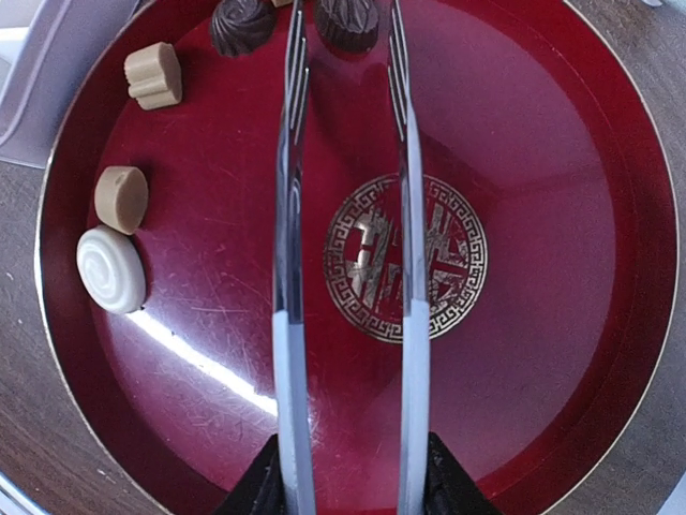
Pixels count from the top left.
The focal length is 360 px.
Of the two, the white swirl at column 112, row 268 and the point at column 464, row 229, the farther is the point at column 464, row 229.
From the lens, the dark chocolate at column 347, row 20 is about 12.5 cm away.
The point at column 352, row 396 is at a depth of 14.5 cm.
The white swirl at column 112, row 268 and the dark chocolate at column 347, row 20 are 13.4 cm apart.
